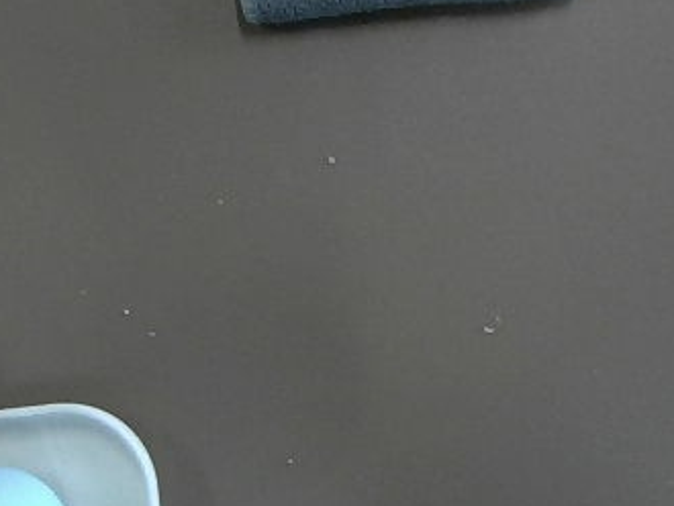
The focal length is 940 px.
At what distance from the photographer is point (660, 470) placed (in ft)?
1.10

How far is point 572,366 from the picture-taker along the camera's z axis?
33.8cm

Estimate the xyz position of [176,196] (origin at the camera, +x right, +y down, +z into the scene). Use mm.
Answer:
(-60, -21, 355)

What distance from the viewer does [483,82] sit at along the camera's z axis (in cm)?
34.2

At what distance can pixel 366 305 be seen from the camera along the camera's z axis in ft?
1.14

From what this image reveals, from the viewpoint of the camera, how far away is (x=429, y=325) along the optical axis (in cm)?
34.4

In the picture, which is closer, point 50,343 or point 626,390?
point 626,390

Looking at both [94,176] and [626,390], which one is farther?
[94,176]

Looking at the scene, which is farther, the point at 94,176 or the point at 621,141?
the point at 94,176

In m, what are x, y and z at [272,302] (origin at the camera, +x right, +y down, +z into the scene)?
(-0.024, 0.018, 0.351)

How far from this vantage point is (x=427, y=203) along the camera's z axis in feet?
1.13

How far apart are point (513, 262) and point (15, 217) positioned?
0.620 feet

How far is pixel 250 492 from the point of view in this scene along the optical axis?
352 millimetres

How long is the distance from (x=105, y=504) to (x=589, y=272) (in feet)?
0.64

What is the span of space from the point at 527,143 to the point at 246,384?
13.6cm

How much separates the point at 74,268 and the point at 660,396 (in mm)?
219

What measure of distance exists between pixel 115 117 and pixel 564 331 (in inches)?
7.27

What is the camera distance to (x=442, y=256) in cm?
34.3

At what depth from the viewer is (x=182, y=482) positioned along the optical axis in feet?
1.16

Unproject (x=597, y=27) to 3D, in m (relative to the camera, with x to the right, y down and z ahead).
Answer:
(0.094, -0.081, 0.337)

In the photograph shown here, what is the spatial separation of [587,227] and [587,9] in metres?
0.08
